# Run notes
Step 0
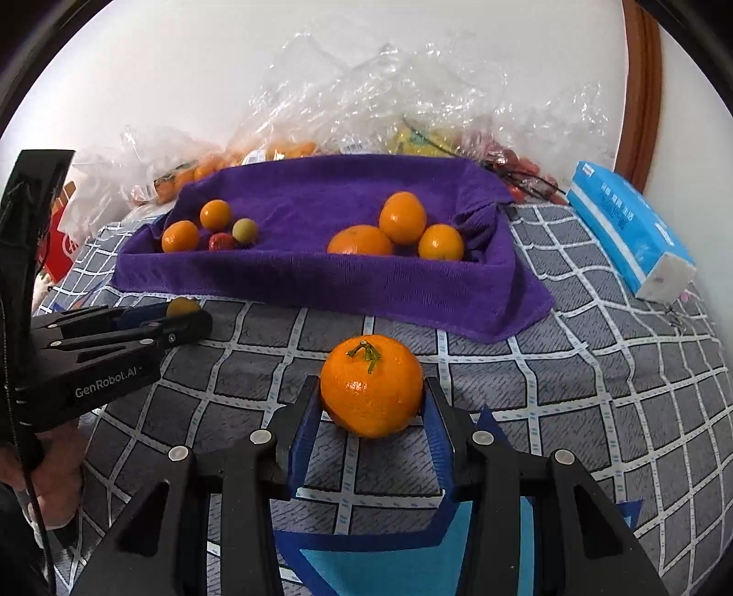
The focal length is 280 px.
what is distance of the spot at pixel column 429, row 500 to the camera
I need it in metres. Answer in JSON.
{"answer_m": 0.096}
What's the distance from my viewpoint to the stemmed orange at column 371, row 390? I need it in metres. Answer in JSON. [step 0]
{"answer_m": 0.098}
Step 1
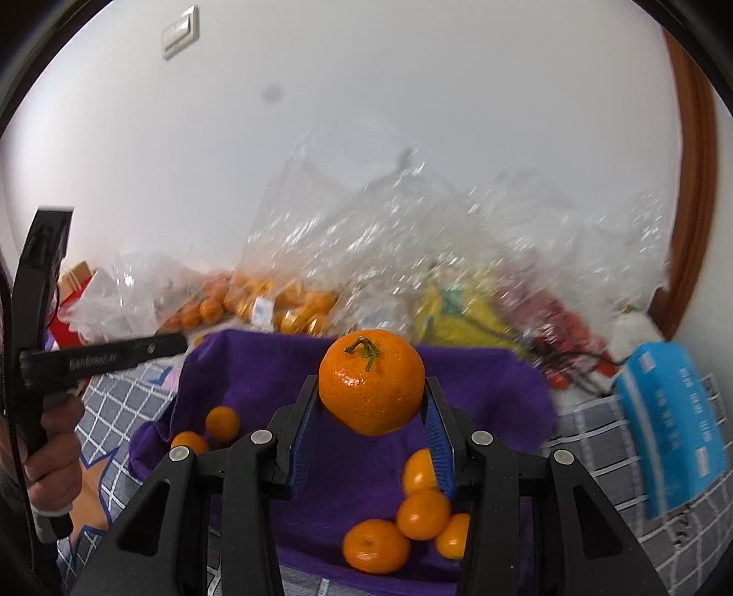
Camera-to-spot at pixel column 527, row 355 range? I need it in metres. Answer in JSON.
{"answer_m": 0.247}
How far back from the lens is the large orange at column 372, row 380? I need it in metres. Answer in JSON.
{"answer_m": 0.098}
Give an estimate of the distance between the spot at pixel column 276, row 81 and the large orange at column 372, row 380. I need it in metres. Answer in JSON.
{"answer_m": 0.389}
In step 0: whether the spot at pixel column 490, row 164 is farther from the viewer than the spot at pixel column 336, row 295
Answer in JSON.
{"answer": true}
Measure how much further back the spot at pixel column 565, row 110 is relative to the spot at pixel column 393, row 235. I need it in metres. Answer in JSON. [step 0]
{"answer_m": 0.073}
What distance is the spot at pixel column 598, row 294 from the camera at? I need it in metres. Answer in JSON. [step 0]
{"answer_m": 0.159}
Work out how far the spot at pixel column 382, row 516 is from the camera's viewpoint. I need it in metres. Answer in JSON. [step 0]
{"answer_m": 0.093}
